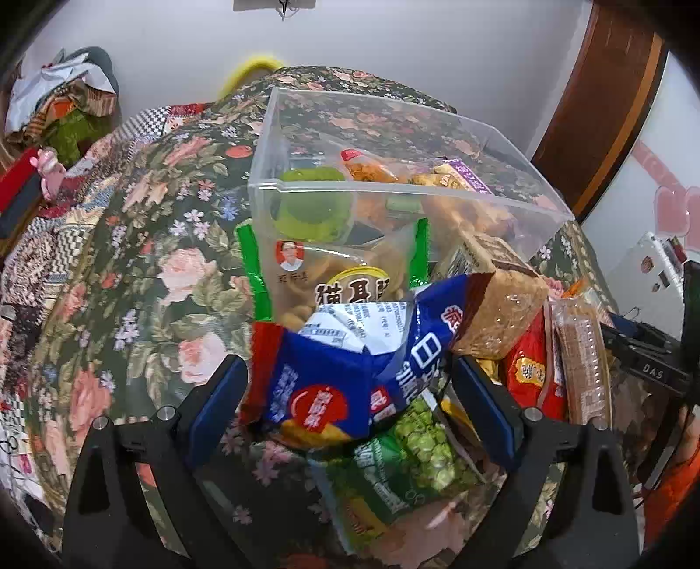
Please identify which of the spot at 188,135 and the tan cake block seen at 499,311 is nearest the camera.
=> It's the tan cake block seen at 499,311.
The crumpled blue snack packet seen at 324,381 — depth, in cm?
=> 7.0 cm.
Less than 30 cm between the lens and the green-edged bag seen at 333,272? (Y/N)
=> Y
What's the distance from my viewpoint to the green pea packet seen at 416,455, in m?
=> It's 0.097 m away.
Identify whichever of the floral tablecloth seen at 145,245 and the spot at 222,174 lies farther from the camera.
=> The spot at 222,174, it's more distant.
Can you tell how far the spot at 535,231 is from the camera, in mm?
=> Depth: 181 mm.
